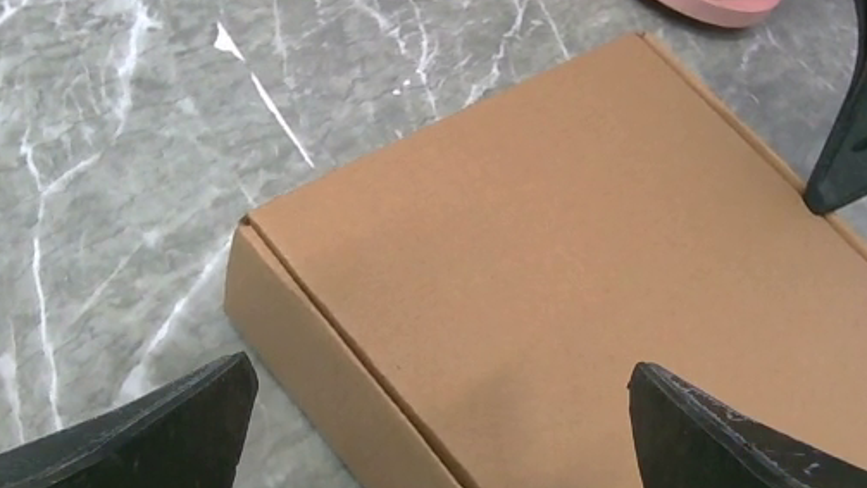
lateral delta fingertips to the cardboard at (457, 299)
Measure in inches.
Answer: right 0.1 in
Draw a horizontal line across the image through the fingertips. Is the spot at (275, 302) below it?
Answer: no
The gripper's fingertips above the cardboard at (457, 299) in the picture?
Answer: no
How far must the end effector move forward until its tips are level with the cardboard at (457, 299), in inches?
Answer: 2.6 in
